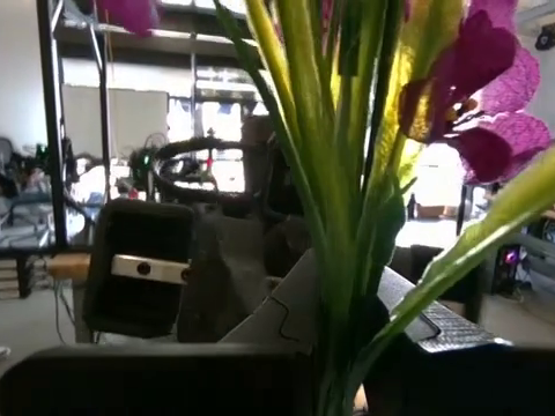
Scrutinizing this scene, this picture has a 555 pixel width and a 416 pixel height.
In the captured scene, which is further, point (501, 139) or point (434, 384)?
point (501, 139)

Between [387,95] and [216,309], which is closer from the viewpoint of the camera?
[387,95]

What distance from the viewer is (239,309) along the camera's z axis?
0.520 feet

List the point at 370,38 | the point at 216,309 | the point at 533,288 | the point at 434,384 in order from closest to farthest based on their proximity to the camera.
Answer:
the point at 434,384
the point at 370,38
the point at 216,309
the point at 533,288

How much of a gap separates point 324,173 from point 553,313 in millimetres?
3639

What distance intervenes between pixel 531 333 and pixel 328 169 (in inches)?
127.26

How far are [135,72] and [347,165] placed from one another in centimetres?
468.8

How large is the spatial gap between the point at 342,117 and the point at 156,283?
0.15 m

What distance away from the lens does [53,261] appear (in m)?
1.53

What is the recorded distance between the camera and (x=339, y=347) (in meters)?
0.08

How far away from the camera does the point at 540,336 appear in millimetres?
2540

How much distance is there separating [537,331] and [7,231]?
331.0 cm

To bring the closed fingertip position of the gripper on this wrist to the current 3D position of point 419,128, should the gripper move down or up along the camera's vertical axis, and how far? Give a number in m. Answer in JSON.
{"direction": "up", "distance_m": 0.034}

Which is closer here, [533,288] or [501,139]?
[501,139]

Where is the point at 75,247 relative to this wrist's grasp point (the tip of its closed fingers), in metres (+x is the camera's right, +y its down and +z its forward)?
(-0.863, 0.150, 1.526)

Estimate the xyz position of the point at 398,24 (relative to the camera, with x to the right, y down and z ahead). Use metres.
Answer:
(0.024, -0.037, 0.073)

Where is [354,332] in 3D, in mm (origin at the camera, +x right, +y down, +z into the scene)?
(17, 28, 82)

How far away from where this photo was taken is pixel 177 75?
4.26 m

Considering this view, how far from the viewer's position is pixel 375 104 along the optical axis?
7.7 centimetres

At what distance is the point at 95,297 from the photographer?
19.6 cm

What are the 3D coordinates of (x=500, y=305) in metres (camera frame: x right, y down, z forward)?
(1.871, 0.823, 2.995)

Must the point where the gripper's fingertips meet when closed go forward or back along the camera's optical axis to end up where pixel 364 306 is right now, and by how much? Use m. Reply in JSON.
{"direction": "back", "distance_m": 0.029}

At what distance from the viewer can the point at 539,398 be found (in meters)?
0.03

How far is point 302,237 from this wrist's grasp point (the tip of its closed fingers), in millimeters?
82

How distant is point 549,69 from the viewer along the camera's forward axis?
13.025 feet

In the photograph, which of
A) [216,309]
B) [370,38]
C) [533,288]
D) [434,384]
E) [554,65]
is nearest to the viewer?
[434,384]
